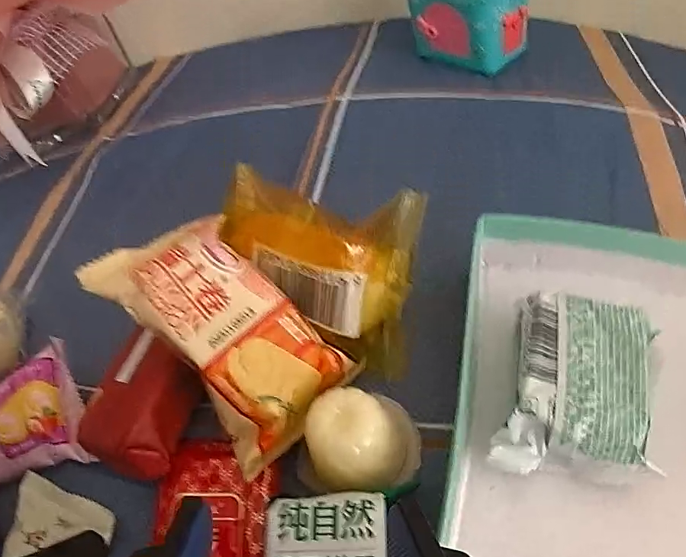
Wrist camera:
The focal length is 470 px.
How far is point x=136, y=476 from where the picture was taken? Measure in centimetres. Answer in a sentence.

Point x=136, y=476 is at a depth of 16.0 centimetres.

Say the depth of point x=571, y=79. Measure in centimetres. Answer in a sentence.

Looking through the camera, point x=571, y=79 is about 29.6 centimetres away.

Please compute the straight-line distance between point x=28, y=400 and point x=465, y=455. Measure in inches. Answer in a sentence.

The distance from point x=28, y=400 to point x=465, y=455 is 7.6 inches.

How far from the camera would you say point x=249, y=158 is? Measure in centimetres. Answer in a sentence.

Point x=249, y=158 lies at roughly 29.1 centimetres from the camera.

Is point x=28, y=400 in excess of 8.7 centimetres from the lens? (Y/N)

Y.

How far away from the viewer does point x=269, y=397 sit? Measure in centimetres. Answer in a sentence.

Seen from the camera, point x=269, y=397 lies at a depth of 15.2 centimetres.

